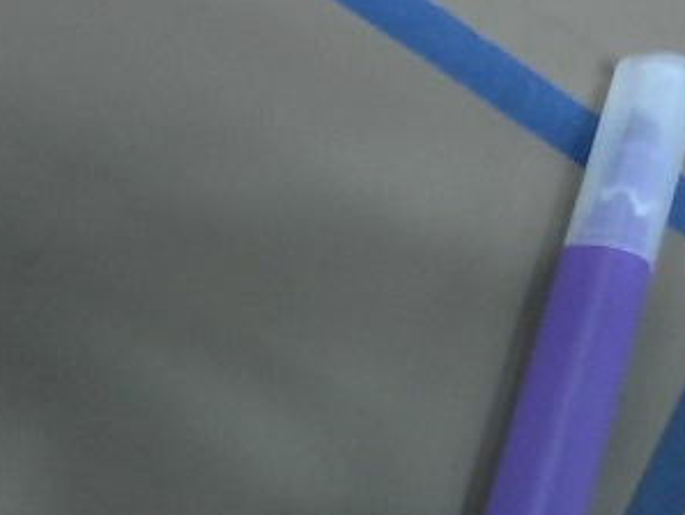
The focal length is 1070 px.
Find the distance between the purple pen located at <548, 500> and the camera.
6.6 inches
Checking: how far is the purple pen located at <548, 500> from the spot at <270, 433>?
1.8 inches
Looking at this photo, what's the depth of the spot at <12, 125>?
6.5 inches
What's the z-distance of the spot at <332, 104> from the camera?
7.0 inches
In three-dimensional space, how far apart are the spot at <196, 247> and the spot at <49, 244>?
0.9 inches
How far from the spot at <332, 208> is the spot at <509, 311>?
1.4 inches
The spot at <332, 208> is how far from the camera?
6.8 inches
